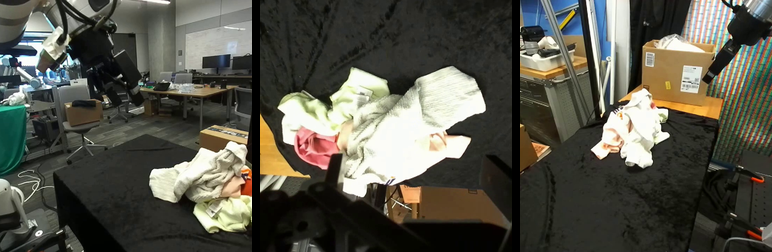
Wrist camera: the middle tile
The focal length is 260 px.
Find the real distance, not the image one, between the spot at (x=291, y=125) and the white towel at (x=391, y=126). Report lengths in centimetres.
26.4 cm

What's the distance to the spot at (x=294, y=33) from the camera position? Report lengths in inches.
19.2 in

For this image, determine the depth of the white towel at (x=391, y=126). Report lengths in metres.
0.463 m

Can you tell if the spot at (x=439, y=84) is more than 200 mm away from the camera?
yes

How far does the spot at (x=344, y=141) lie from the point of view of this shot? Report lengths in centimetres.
52.6 cm

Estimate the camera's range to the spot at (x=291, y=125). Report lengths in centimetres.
58.7 cm

